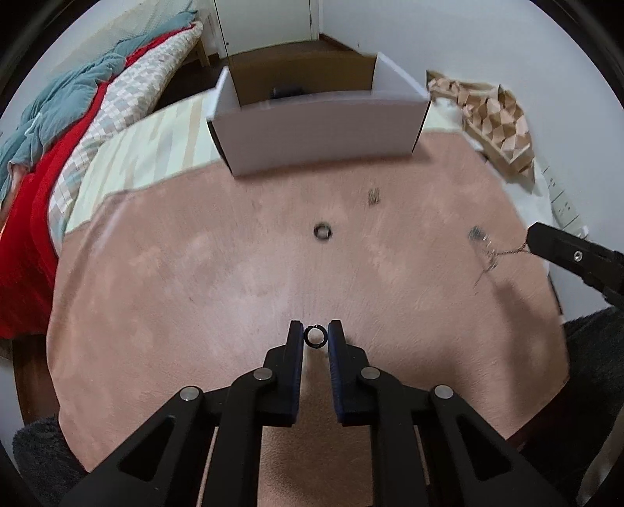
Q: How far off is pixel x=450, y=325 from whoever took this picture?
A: About 14.9 cm
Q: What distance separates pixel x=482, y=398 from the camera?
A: About 12.5 cm
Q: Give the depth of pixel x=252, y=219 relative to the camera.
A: About 18.7 cm
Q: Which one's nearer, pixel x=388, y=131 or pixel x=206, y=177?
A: Pixel x=388, y=131
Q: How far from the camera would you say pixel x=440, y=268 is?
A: About 16.6 cm
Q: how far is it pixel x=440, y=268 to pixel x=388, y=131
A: About 12.6 cm
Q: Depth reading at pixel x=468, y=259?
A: About 16.8 cm
